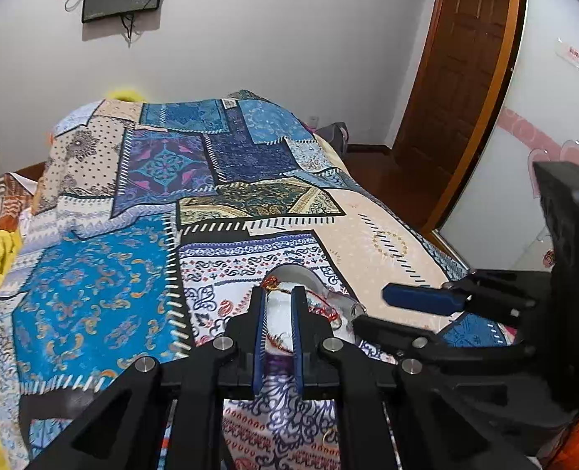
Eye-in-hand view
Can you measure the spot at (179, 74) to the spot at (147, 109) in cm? 68.4 centimeters.
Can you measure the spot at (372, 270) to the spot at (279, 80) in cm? 142.5 centimeters.
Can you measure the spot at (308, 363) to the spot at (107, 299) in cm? 22.3 centimeters.
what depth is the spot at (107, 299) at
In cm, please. 19.9 centimeters.
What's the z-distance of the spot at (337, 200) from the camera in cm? 40.8 centimeters.
